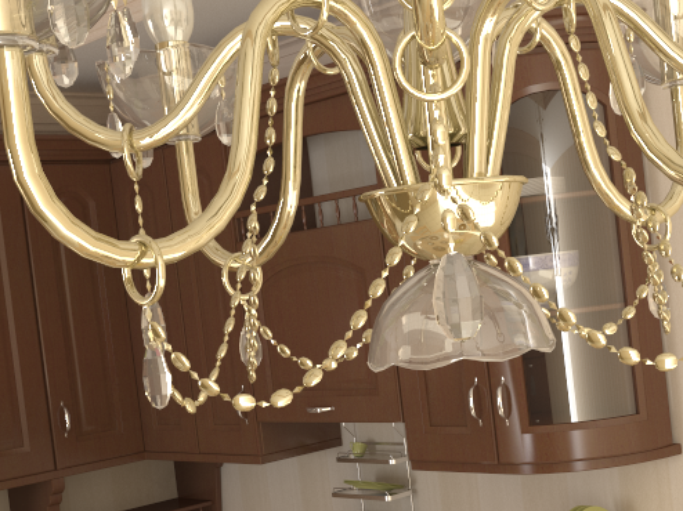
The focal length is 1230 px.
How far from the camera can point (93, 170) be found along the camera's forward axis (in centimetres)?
391

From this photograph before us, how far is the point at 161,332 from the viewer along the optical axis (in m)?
0.52

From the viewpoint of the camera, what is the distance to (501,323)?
0.60 metres

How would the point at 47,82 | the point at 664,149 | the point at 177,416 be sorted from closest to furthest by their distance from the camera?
the point at 664,149 < the point at 47,82 < the point at 177,416

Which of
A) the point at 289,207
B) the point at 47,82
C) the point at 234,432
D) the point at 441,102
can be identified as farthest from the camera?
the point at 234,432

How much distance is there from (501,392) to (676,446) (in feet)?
1.41

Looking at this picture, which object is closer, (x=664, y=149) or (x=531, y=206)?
(x=664, y=149)

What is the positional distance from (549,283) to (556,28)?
1.84ft

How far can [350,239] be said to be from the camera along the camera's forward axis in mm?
3107

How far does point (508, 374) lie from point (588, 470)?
0.92ft

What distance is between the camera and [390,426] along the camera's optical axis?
3498mm

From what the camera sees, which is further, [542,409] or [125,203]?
[125,203]

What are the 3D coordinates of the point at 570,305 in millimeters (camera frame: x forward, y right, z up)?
(2694, 509, -112)

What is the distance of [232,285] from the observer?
350cm

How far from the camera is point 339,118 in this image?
313 centimetres

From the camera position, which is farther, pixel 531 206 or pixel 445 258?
pixel 531 206

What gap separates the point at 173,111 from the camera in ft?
2.15

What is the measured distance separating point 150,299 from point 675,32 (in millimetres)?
406

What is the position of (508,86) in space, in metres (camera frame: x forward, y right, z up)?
(0.64, 0.09, 0.09)

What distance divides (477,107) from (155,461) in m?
3.82

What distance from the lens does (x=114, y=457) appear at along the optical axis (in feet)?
12.6

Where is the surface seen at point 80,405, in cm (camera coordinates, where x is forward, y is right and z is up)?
(381, -79, -46)

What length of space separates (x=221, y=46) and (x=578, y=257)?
213 cm
